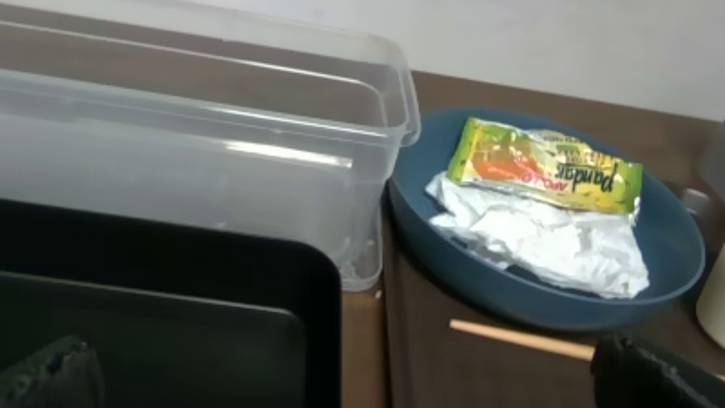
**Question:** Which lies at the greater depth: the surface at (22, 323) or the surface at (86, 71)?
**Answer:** the surface at (86, 71)

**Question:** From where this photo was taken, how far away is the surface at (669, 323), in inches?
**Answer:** about 14.9 inches

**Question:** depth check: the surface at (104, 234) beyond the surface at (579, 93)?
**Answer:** no

